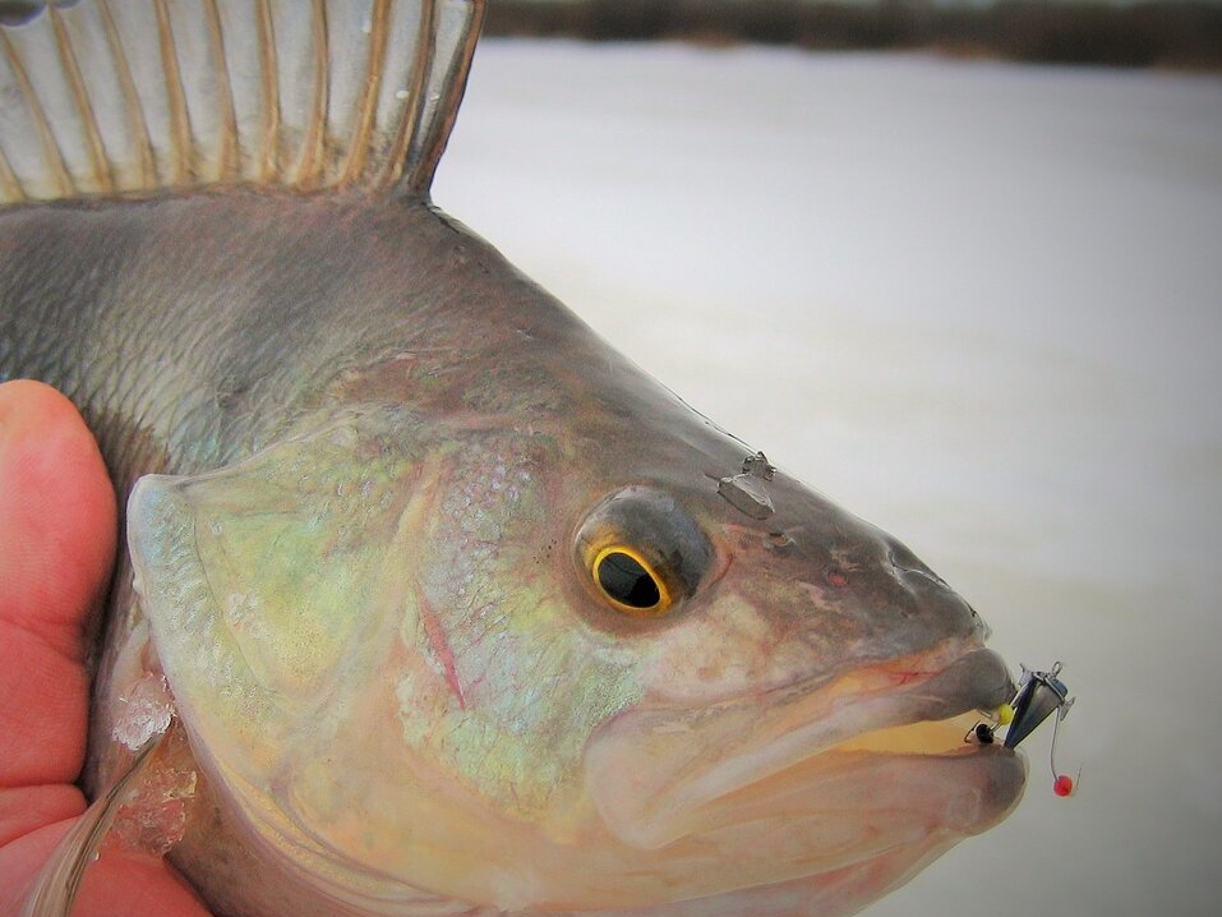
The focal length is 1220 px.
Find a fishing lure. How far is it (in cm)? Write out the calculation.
Position in the image: (1032, 717)
Endpoints: (1024, 666), (1057, 795)
Apparent size = √((1057 - 1024)² + (795 - 666)²) = 133 px
Real size ≈ 1.6 cm
Distance = focal length × real size / apparent size = 1220 × 1.6 / 133 = 14.7 cm
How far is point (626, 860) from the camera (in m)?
0.146
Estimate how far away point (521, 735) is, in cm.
14.9
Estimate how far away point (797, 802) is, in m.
0.140
